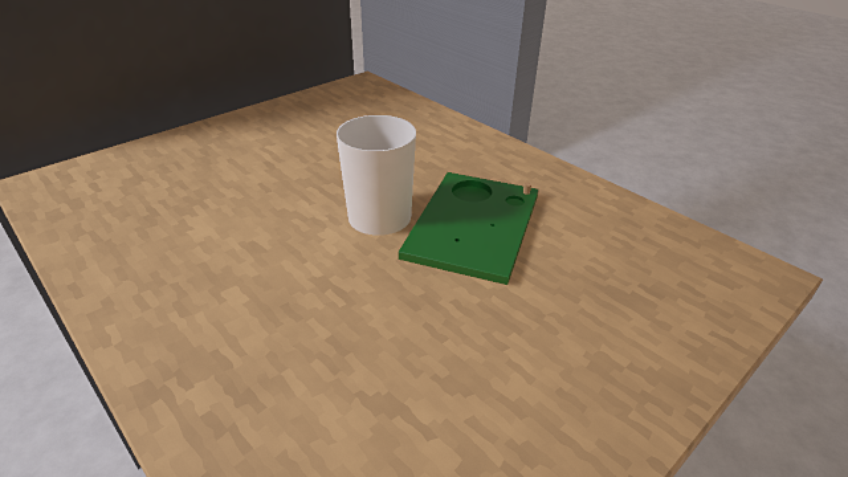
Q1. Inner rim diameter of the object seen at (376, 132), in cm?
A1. 7.9

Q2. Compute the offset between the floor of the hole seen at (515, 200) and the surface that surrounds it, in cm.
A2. 0.4

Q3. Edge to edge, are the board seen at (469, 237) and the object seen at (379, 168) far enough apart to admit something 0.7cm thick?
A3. yes

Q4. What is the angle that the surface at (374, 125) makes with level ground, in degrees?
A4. 88

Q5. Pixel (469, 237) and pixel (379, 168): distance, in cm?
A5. 12.1

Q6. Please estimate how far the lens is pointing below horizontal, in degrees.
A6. 37

